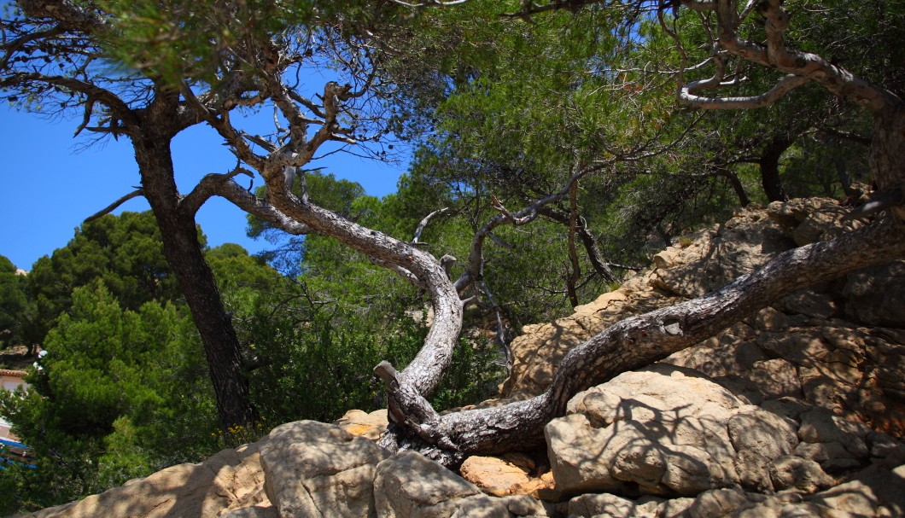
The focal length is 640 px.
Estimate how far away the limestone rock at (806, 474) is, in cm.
385.4
